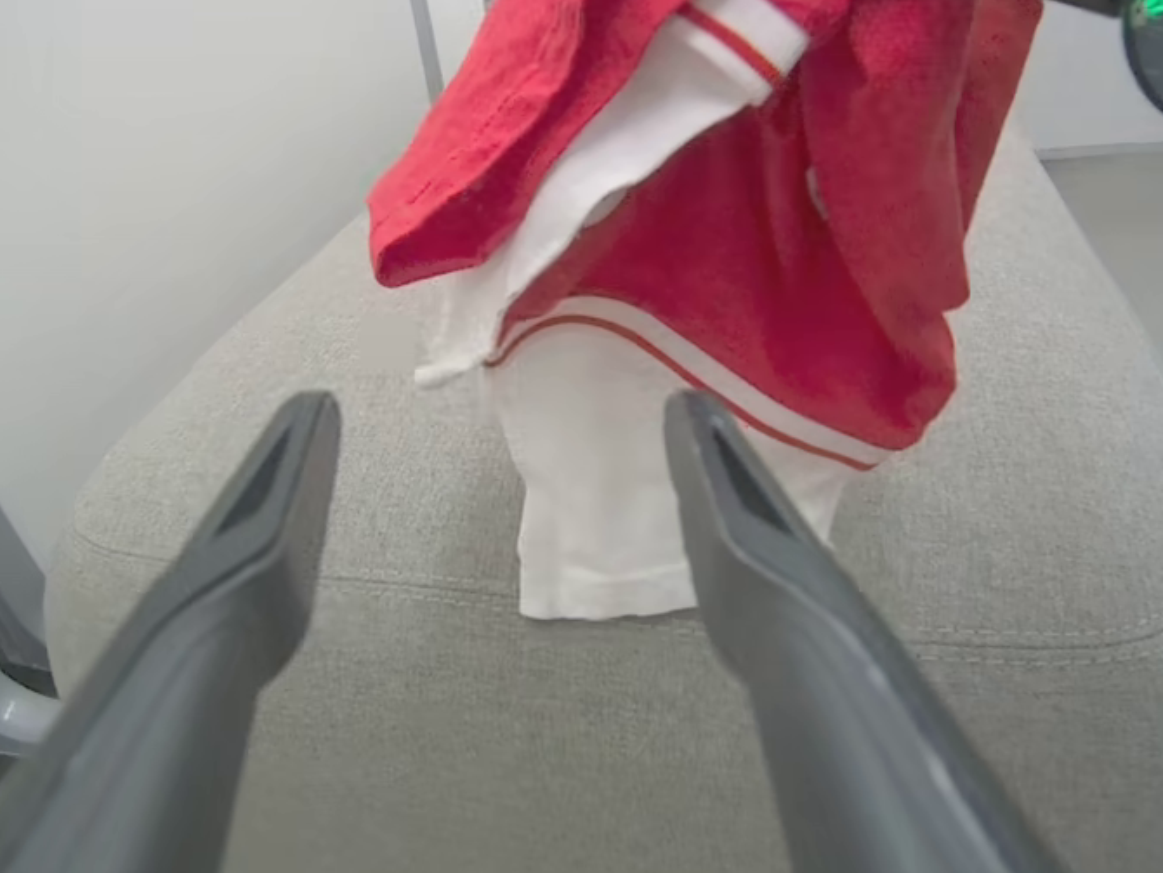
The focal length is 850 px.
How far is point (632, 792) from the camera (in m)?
0.311
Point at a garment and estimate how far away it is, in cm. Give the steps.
Location: (722, 186)
Opposite edges: (430, 116), (961, 236)
Apparent span = sqrt((961 - 430)^2 + (236 - 116)^2) = 544 px
Real span: about 13.5 cm
Distance = focal length * real span / apparent span = 850 * 13.5 / 544 = 21.1 cm
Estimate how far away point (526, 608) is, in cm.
31.6
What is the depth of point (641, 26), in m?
0.181
